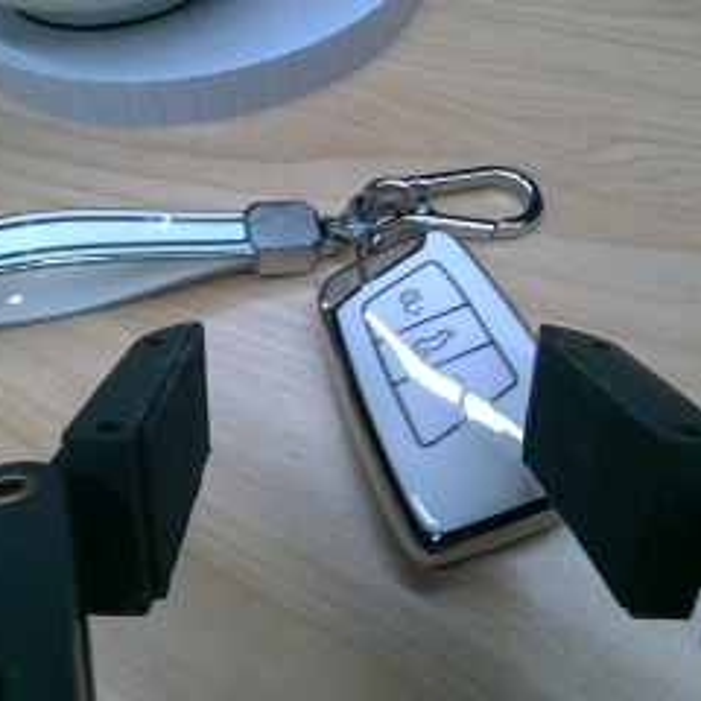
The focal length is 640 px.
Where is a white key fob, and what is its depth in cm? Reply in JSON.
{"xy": [433, 340], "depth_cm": 12.5}
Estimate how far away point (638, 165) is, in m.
0.170
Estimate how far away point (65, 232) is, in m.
0.140
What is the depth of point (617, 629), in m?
0.111
